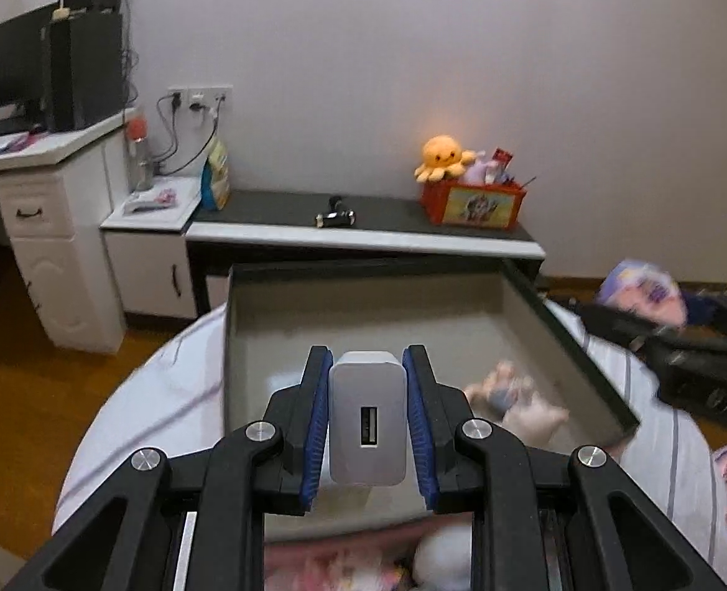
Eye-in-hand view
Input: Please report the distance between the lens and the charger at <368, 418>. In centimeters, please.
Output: 10.5 cm
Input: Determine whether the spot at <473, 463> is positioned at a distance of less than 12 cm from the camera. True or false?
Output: true
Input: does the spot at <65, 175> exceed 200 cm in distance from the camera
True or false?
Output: false
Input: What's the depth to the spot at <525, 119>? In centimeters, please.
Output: 126.5 cm
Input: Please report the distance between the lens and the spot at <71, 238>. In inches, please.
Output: 32.6 in
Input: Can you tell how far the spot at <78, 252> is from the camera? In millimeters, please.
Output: 864 mm
